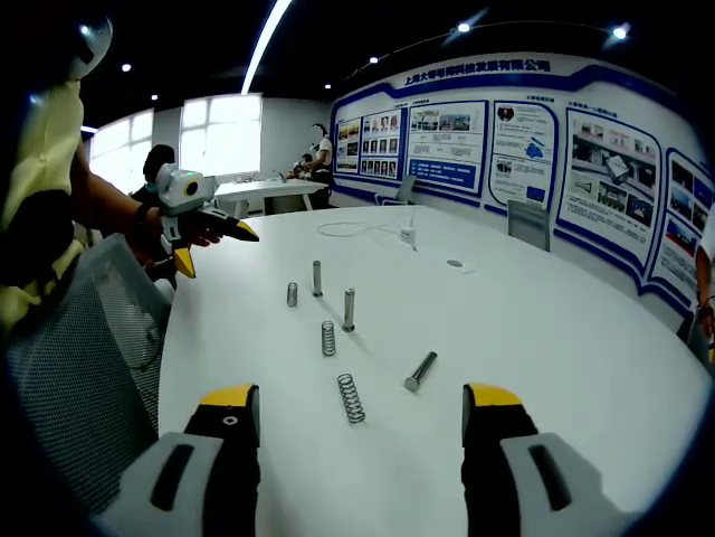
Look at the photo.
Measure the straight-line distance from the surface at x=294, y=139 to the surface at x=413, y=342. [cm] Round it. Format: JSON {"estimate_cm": 499}
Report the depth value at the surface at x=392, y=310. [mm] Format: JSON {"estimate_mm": 352}
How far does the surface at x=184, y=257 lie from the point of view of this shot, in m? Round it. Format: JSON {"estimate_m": 0.24}
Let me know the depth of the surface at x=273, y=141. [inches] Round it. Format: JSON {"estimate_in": 154}
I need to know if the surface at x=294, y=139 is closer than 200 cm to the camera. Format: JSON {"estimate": false}
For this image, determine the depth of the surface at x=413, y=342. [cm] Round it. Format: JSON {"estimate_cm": 29}
